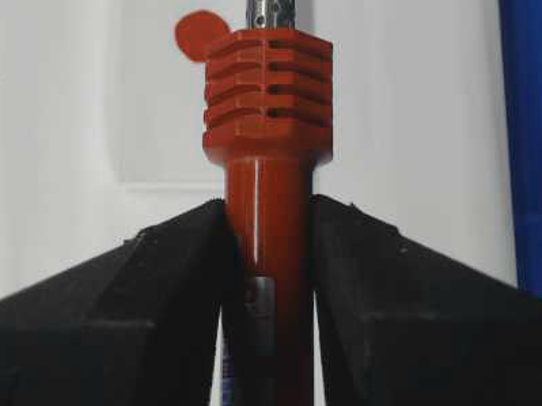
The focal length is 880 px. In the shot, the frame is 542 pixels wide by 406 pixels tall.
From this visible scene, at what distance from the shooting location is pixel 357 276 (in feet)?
0.34

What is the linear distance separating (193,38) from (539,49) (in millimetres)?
134

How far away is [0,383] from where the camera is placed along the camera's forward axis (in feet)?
0.24

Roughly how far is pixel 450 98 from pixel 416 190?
1.47 inches

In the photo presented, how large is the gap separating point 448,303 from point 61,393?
0.127 feet

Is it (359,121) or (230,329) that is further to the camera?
(359,121)

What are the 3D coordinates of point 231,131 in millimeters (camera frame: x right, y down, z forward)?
(-7, -12, 152)

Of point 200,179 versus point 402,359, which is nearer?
point 402,359

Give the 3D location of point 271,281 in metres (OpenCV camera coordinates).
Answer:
(0.000, 0.013, 0.147)

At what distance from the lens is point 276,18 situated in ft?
0.52

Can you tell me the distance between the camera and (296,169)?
15.3cm

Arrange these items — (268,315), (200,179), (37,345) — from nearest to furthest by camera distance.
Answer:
(37,345) < (268,315) < (200,179)

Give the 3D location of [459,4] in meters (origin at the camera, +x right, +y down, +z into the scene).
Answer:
(0.071, -0.074, 0.330)

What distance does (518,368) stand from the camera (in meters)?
0.08

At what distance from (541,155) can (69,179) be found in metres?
0.17

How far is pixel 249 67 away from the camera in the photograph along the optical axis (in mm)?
154

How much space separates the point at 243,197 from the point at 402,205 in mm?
171

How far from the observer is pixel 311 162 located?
0.509 ft

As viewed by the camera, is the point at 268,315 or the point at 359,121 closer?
the point at 268,315

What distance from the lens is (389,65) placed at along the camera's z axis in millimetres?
322

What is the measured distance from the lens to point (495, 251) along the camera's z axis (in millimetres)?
317

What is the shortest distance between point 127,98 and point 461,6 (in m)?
0.13

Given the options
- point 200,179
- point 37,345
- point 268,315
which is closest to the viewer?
point 37,345
